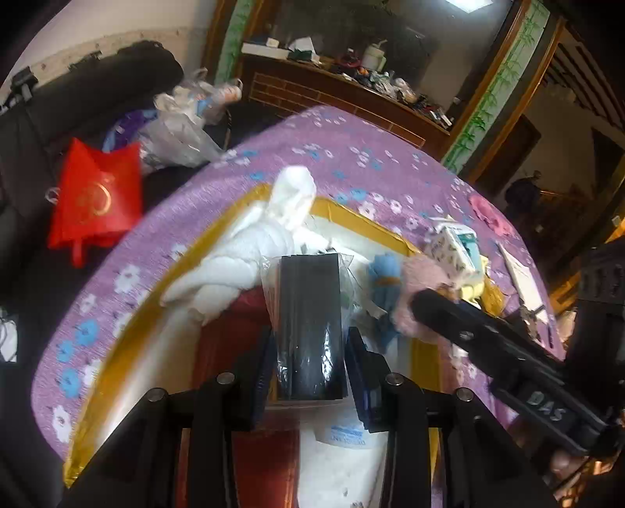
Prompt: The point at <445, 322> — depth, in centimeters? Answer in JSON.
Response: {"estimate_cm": 10.8}

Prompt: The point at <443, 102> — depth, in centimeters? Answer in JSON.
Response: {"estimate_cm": 94.9}

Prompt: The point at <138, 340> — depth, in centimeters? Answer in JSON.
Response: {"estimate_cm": 11.0}

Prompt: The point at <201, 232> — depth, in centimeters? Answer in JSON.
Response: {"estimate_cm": 19.7}

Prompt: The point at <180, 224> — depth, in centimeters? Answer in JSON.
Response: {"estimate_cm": 19.4}

